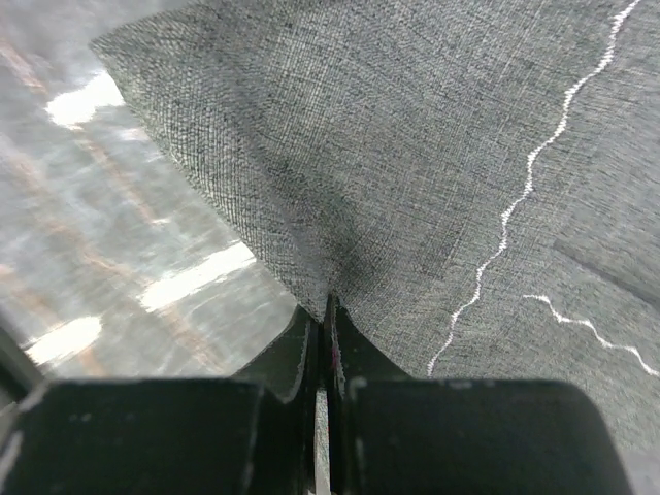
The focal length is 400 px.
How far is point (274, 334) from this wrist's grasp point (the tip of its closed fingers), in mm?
33

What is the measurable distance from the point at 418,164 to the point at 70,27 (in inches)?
4.89

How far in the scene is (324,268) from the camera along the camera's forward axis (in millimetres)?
150

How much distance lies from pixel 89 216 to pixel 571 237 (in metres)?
0.189

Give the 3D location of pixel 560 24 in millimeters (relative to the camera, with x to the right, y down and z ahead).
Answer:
(81, -79, 140)

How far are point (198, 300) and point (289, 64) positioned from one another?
95 millimetres

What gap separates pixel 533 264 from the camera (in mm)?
164

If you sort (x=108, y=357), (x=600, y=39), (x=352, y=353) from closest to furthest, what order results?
(x=352, y=353), (x=600, y=39), (x=108, y=357)

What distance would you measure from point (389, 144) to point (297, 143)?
0.033 m

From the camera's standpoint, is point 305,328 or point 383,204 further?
point 383,204

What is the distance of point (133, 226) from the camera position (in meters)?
0.151

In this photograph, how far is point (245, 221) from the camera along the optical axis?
0.420ft

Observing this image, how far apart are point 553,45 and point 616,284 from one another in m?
0.100

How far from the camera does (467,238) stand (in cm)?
15.8

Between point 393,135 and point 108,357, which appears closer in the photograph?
point 393,135

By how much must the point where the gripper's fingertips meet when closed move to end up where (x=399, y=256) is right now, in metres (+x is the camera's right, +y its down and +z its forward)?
(0.030, -0.018, 0.007)

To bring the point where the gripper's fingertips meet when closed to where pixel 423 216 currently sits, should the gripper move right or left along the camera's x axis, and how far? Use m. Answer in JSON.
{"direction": "right", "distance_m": 0.038}

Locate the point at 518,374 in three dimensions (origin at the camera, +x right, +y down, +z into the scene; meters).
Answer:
(0.084, 0.056, 0.177)

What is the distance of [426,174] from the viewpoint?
0.489ft

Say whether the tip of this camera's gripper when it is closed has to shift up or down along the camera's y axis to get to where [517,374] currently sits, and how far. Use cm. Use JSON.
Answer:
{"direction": "down", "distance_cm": 3.5}

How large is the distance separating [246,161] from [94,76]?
0.061 meters

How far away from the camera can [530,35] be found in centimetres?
14.0

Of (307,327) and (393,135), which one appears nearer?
(307,327)

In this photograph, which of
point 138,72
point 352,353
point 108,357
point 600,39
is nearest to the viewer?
point 352,353

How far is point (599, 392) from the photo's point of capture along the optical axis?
0.184 metres

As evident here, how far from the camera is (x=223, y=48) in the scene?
124mm

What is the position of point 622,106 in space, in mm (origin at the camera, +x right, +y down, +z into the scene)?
(111, -54, 151)
